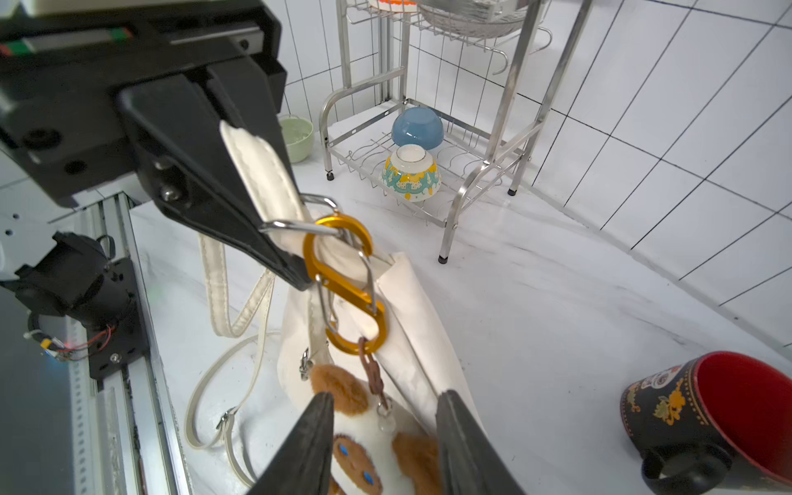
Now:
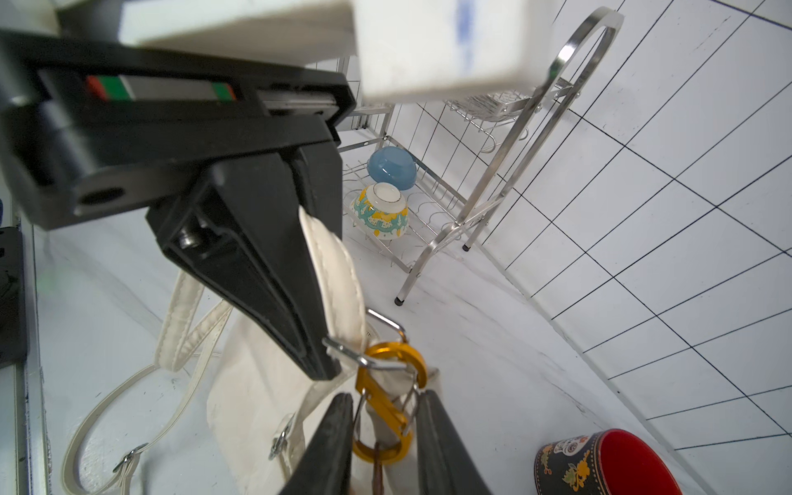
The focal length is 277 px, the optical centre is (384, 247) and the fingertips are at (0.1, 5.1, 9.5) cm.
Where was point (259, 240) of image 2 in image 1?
[190, 161]
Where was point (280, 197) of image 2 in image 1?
[196, 114]
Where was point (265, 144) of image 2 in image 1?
[167, 68]
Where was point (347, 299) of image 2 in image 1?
[272, 185]
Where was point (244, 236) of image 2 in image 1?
[179, 160]
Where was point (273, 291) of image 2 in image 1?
[236, 214]
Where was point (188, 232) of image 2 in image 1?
[164, 184]
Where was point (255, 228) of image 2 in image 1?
[180, 147]
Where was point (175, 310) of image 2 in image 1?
[210, 277]
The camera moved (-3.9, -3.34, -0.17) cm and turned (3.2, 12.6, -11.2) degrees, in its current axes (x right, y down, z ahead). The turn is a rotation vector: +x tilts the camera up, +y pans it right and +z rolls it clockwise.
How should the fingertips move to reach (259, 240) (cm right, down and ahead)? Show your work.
Match in image 1: (190, 161)
Lens distortion: small
With the camera's turn undone = (190, 161) rotated by (-3.2, -12.6, 11.2) degrees = (112, 114)
Parallax in x = 112 - 259 = -147 px
Pixels from centre = 112 - 384 = -272 px
Depth = (focal length * move right - pixels from centre * move ahead) / parallax = (277 * (-3.9) - (-272) * (-0.17)) / (-147) = (-1080.3 - 46.24) / (-147) = -1126.54 / (-147) = 7.7 cm
Right of the camera = (x - centre x) * depth / focal length = (259 - 384) * 7.7 / 277 = -3.5 cm
Down from the camera = (y - centre y) * depth / focal length = (240 - 247) * 7.7 / 277 = -0.2 cm
Offset = (right, down, depth) - fingertips = (-3.5, -0.2, 7.7) - (0.1, 5.1, 9.5) = (-3.6, -5.3, -1.8) cm
Between the fingers? no
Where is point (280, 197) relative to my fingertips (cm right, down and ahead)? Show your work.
Match in image 1: (196, 114)
Lens distortion: small
With the camera's turn undone = (196, 114) rotated by (-3.2, -12.6, 11.2) degrees = (134, 65)
Parallax in x = 134 - 280 = -146 px
Pixels from centre = 134 - 384 = -250 px
Depth = (focal length * move right - pixels from centre * move ahead) / parallax = (277 * (-3.9) - (-250) * (-0.17)) / (-146) = (-1080.3 - 42.5) / (-146) = -1122.8 / (-146) = 7.7 cm
Right of the camera = (x - centre x) * depth / focal length = (280 - 384) * 7.7 / 277 = -2.9 cm
Down from the camera = (y - centre y) * depth / focal length = (197 - 247) * 7.7 / 277 = -1.4 cm
Offset = (right, down, depth) - fingertips = (-2.9, -1.4, 7.7) - (0.1, 5.1, 9.5) = (-3.0, -6.5, -1.8) cm
Between the fingers? no
